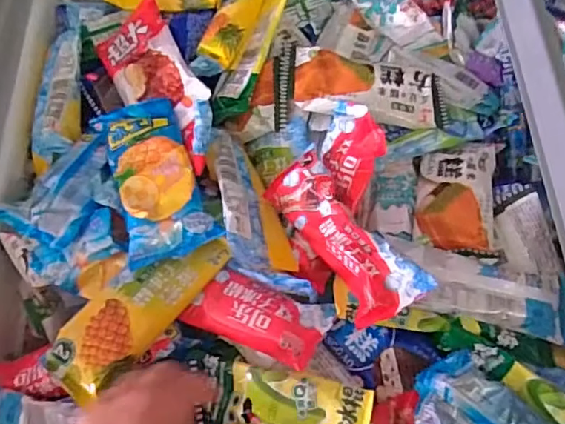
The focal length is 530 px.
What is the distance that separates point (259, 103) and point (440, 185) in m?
0.21

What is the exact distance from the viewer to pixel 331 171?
52.9cm

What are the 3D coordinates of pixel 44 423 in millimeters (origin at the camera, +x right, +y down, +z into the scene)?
(-213, 189, 476)

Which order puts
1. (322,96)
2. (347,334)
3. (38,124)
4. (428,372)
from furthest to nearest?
(38,124) > (322,96) > (347,334) > (428,372)

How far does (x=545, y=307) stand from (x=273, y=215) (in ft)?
0.86

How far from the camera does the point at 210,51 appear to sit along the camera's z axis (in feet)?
1.91

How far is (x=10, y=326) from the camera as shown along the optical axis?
0.57m

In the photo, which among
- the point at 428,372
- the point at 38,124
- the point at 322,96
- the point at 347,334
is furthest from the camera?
the point at 38,124

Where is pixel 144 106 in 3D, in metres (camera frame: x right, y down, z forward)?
(-0.149, -0.114, 0.578)

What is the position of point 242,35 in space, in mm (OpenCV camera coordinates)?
(-45, -201, 606)

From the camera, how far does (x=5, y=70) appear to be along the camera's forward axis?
2.014 ft

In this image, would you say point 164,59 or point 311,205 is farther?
point 164,59

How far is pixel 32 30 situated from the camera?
0.66 m

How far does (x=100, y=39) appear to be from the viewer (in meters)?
0.69

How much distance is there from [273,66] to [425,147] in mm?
191

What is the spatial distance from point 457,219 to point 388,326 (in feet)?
0.41

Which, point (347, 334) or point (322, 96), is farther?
point (322, 96)

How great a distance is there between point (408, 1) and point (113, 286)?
0.47m

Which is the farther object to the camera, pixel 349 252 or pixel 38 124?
pixel 38 124

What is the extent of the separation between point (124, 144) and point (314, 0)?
0.34 metres

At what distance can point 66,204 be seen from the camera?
52.9 centimetres

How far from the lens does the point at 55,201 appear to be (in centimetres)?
53.1

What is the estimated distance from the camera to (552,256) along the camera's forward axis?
0.50 m
